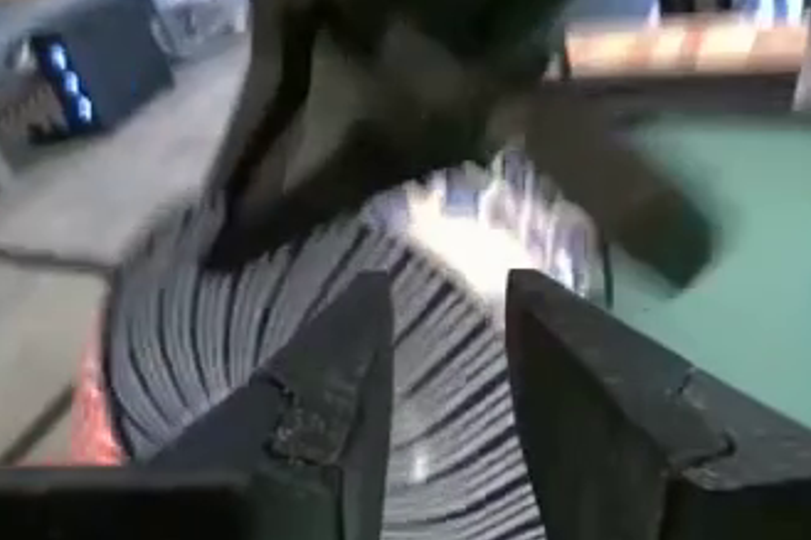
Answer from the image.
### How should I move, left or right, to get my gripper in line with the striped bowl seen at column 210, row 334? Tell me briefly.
Hmm, left.

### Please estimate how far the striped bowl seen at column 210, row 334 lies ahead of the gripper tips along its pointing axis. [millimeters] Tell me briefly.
Close to 99 millimeters.

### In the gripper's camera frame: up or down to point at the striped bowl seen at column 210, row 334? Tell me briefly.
I'd say down.

